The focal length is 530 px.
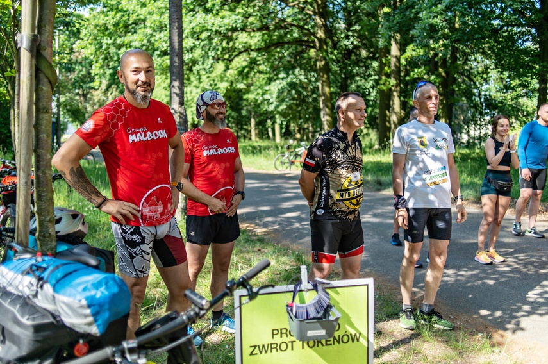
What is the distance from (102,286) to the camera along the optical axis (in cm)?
213

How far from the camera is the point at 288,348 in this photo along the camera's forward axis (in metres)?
3.45

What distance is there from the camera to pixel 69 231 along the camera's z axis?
3.83 metres

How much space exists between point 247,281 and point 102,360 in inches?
26.0

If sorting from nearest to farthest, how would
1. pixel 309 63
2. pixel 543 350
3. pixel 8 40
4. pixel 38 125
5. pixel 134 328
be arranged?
1. pixel 38 125
2. pixel 134 328
3. pixel 543 350
4. pixel 8 40
5. pixel 309 63

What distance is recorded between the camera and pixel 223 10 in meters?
19.3

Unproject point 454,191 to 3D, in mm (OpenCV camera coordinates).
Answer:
(1705, 94, 5023)

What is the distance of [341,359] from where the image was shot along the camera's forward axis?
3555 millimetres

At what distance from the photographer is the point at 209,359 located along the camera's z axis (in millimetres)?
4043

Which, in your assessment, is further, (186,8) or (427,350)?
(186,8)

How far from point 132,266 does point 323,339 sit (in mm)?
1342

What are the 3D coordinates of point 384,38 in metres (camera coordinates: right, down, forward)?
(3.17, -4.12, 15.20)

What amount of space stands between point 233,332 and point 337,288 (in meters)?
1.34

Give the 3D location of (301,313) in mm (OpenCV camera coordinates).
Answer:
(169, 804, 3256)

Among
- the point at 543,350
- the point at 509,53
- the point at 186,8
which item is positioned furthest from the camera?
the point at 186,8

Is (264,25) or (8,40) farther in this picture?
(264,25)

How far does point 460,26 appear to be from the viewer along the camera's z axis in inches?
546

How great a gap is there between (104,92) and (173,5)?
37.8 metres

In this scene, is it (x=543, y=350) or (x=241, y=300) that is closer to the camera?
(x=241, y=300)

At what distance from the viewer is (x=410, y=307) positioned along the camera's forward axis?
15.6ft

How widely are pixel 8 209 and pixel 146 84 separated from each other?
436 cm

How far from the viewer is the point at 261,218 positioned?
10305 mm

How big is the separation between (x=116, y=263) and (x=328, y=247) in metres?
3.10
